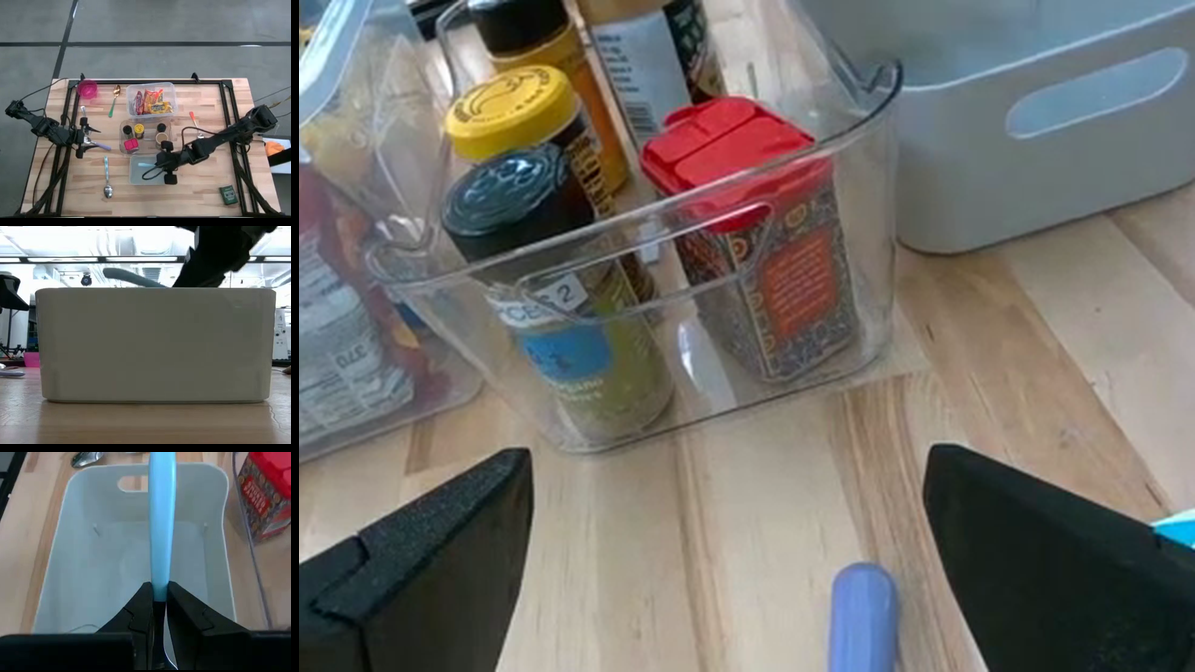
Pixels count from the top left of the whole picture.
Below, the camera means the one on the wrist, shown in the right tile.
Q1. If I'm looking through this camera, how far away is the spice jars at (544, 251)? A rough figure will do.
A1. 18 centimetres

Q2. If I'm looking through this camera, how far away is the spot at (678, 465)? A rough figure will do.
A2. 25 centimetres

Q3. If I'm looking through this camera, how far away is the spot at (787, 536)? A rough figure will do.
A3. 22 centimetres

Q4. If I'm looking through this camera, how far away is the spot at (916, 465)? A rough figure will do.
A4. 23 centimetres

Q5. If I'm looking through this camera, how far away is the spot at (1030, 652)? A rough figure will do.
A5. 8 centimetres

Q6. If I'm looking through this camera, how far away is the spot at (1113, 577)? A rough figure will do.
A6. 7 centimetres

